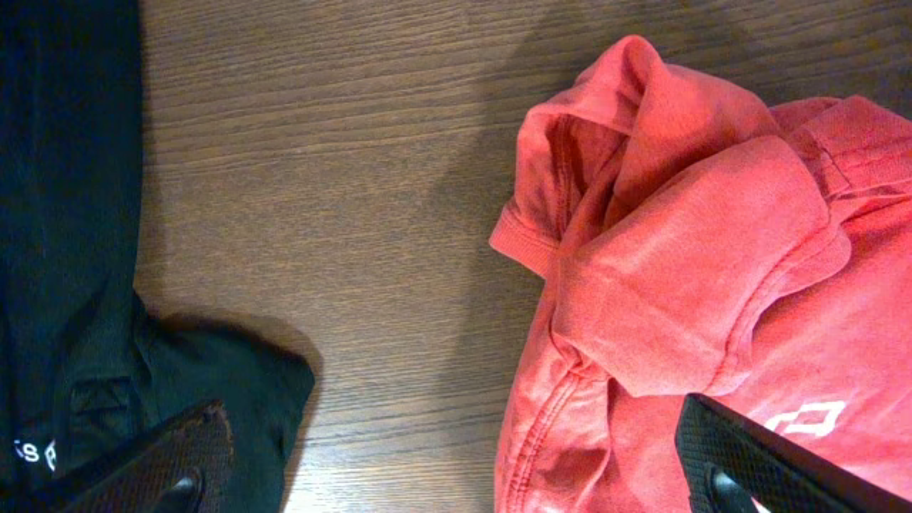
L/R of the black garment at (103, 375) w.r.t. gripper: left
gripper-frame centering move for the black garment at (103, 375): 19.5cm left / 9.8cm down
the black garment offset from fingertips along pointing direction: 12.7cm
